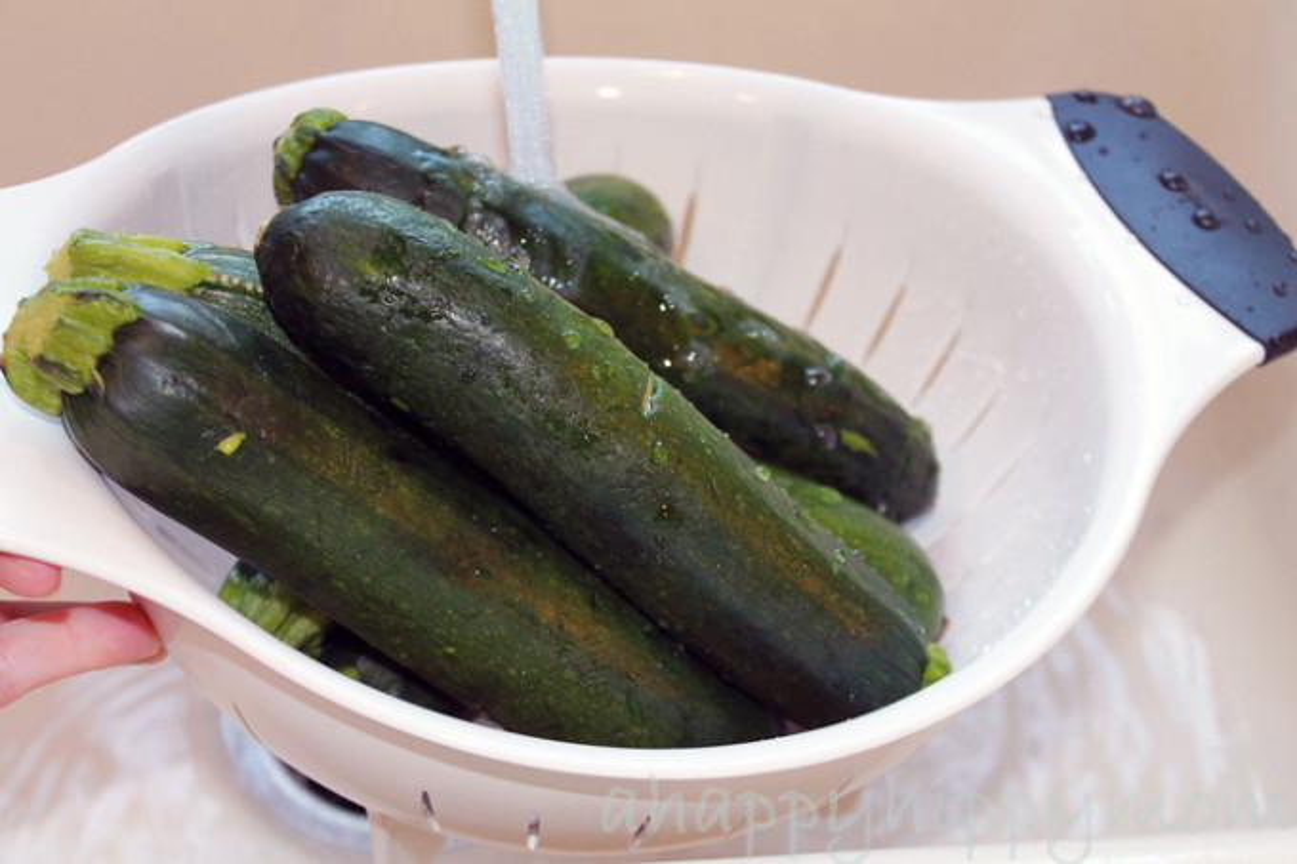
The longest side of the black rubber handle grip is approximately 4 inches.
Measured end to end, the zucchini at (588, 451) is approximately 7 inches.
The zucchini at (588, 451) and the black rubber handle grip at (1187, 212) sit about 8 inches from each other.
